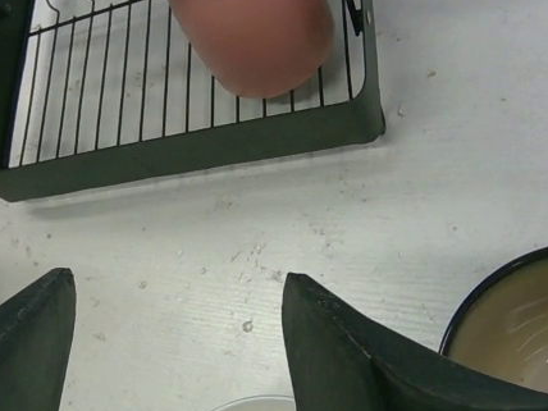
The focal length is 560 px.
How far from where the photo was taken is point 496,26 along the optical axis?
1.135 feet

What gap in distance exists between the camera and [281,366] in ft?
1.024

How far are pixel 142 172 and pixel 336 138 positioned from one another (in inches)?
4.89

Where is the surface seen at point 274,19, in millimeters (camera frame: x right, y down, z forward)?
(-1, -96, 291)

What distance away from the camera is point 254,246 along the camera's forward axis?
342 mm

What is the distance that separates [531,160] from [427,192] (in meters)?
0.054

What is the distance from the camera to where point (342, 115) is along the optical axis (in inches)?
11.43

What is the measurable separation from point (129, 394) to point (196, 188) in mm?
138

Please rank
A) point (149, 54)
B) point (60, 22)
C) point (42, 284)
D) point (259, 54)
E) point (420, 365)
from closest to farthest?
point (420, 365) < point (42, 284) < point (259, 54) < point (149, 54) < point (60, 22)

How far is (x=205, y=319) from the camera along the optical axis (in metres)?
0.335

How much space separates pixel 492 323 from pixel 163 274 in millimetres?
196

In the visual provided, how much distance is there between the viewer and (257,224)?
346 millimetres

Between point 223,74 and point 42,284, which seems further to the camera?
point 223,74

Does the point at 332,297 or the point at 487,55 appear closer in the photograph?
the point at 332,297

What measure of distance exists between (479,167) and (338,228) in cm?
8.1

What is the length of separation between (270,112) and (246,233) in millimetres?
84

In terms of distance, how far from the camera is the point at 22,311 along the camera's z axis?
0.101m

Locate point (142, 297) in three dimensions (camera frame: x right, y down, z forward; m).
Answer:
(-0.086, 0.060, 0.353)

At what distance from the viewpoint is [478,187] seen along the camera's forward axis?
316mm

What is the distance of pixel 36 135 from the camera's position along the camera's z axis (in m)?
0.434

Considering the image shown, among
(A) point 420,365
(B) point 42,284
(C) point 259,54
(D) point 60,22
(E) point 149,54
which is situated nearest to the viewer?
(A) point 420,365

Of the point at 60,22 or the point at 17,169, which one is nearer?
the point at 17,169

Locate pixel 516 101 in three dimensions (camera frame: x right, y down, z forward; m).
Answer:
(0.130, -0.057, 0.326)
